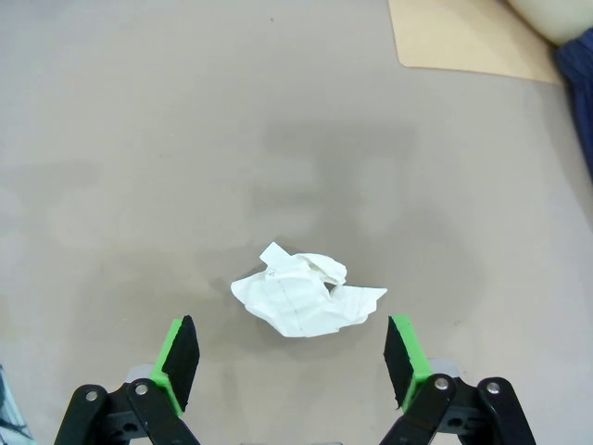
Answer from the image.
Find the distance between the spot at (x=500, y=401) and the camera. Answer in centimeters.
approx. 7.7 centimeters

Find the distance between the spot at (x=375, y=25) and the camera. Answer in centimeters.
approx. 16.4 centimeters

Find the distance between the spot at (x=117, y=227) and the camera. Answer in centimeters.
approx. 18.3 centimeters

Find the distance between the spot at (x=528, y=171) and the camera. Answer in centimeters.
approx. 16.7 centimeters

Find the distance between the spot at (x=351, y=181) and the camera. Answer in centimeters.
approx. 17.4 centimeters

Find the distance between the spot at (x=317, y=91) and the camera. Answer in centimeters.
approx. 17.0 centimeters

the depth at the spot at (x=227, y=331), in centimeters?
approx. 18.5 centimeters

